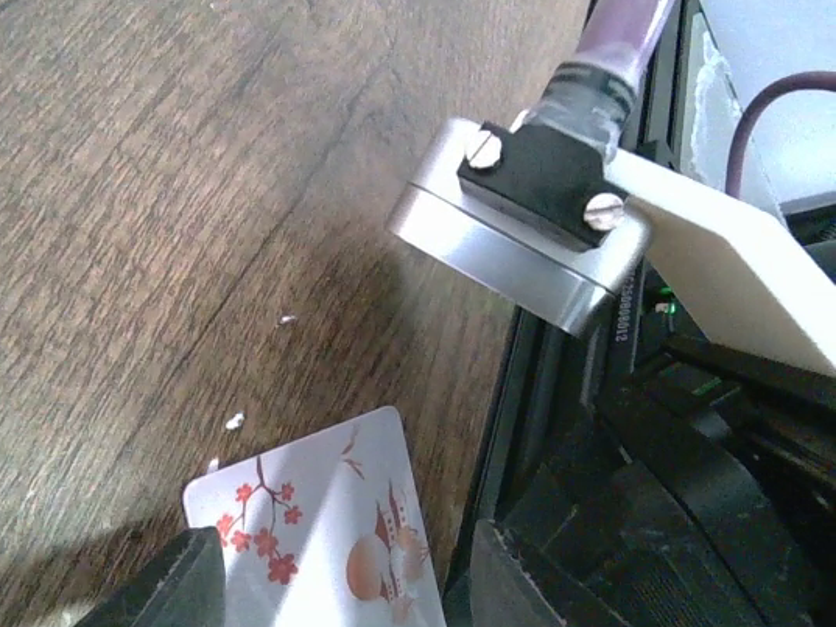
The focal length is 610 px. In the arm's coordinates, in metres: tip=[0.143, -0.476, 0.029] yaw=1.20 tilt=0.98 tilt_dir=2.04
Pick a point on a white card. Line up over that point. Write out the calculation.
White card: pixel (335, 619)
Spot straight below the gripper: (270, 554)
Offset right in the image ≈ 0.016 m
Offset up in the image ≈ -0.014 m
Image right, in the arm's axes = (cos(yaw), sin(yaw)) = (cos(1.20), sin(1.20)) = (0.362, 0.932)
Image up, in the arm's axes = (-sin(yaw), cos(yaw)) = (-0.932, 0.362)
Move = offset right × image right + offset up × image up = 0.016 × (0.362, 0.932) + (-0.014) × (-0.932, 0.362) = (0.019, 0.010) m
Goal = tip + move = (0.143, -0.476) + (0.019, 0.010) = (0.162, -0.466) m
Distance to move = √(0.019² + 0.010²) = 0.021 m
Already lined up (within 0.02 m)? 0.021 ≥ 0.02, so no
